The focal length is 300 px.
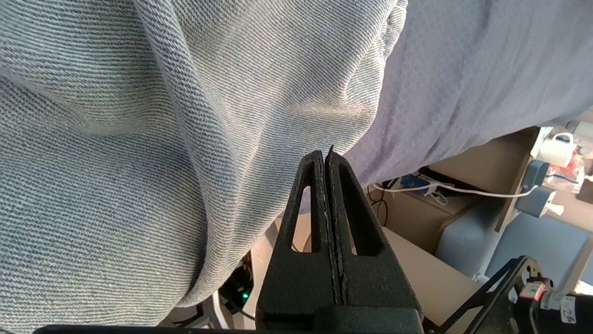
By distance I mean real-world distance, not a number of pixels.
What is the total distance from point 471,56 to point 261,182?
0.914 ft

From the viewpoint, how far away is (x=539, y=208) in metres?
1.325

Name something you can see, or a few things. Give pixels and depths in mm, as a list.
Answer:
- shorts (138, 139): 121 mm

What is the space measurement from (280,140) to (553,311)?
545 mm

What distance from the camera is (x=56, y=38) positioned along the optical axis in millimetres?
84

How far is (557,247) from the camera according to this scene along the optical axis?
4.673 feet

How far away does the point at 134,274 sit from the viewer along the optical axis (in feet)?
0.399

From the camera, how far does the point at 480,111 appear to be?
1.321 ft

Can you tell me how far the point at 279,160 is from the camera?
16.3 cm

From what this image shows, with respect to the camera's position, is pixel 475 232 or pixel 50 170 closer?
pixel 50 170

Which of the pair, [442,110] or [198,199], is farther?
[442,110]

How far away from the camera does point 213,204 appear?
0.406 ft

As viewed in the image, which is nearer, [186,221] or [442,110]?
[186,221]

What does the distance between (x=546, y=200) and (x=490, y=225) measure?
25.3 centimetres

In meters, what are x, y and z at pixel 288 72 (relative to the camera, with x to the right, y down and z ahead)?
(-0.003, -0.049, 0.146)

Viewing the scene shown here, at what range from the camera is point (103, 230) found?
11.2 cm

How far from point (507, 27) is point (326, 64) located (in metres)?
0.322

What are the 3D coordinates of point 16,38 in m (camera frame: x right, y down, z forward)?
(-0.074, -0.036, 0.079)
